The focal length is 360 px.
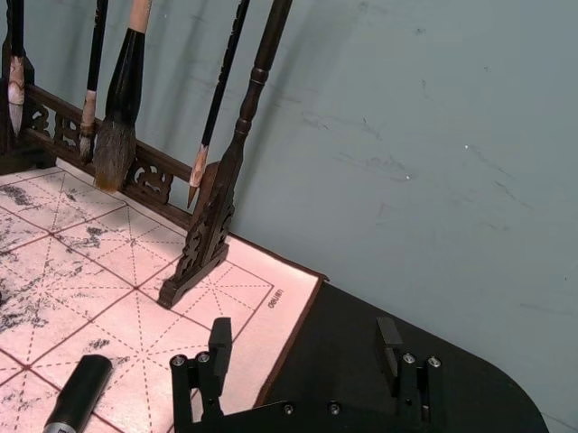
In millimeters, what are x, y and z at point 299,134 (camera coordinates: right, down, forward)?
(13, -89, 387)

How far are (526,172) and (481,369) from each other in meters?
0.208

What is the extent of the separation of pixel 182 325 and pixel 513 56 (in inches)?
14.65

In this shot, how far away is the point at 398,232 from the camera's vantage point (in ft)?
1.275

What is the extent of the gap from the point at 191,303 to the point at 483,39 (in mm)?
354

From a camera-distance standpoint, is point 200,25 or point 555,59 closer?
point 555,59

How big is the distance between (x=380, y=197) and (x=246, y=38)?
22.2 centimetres

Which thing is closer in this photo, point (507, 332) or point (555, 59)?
point (555, 59)

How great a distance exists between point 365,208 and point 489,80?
16.8cm

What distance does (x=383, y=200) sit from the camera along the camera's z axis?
383 millimetres

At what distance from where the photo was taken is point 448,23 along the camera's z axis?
32.0 centimetres

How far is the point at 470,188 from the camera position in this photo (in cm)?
35.6

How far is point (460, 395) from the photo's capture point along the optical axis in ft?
1.082

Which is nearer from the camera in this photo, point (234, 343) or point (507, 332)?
point (234, 343)

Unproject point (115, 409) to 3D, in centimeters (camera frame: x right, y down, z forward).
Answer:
(-10.8, 12.1, 22.1)

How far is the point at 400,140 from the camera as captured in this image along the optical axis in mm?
361

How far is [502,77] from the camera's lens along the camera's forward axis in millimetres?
321

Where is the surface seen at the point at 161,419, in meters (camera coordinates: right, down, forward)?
(-0.080, 0.130, 0.225)

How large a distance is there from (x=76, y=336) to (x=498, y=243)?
389 mm

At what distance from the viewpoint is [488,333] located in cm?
39.3

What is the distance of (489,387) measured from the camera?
1.149 feet
